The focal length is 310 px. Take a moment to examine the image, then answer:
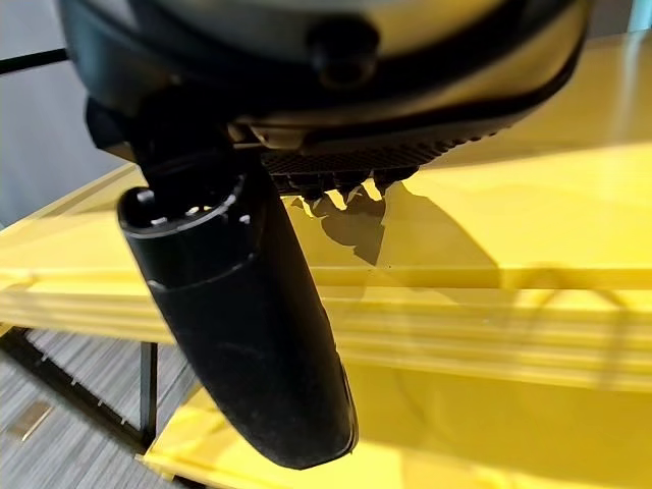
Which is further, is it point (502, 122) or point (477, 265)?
point (477, 265)

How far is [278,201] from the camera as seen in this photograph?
0.214 ft

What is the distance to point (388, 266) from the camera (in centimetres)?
13.2

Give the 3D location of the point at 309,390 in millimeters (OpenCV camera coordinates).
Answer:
(-4, 34, 75)

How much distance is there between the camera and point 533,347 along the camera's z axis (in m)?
0.114

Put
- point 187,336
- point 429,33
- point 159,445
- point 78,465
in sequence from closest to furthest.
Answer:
point 429,33
point 187,336
point 159,445
point 78,465

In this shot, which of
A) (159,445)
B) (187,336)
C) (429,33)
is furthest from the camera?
(159,445)

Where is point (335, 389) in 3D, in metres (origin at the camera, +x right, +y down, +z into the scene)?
(0.003, 0.037, 0.082)

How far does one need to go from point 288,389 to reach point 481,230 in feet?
0.351

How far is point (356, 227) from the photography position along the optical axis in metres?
0.162

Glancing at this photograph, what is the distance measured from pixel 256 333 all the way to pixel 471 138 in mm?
58

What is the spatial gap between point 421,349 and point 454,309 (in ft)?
0.089

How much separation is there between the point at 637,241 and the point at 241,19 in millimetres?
141

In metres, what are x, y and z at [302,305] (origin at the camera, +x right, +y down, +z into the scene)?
(-0.005, 0.012, 0.069)

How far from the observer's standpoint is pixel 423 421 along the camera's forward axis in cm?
42.4

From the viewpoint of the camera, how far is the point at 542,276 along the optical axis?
112mm

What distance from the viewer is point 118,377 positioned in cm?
92.6

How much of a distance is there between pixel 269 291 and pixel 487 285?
0.309ft

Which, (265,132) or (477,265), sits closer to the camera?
(265,132)

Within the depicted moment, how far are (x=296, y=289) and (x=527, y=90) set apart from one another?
0.055 meters

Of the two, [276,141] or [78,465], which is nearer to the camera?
[276,141]

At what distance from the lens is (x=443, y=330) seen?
0.399ft

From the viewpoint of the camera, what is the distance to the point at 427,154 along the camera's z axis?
0.067 metres
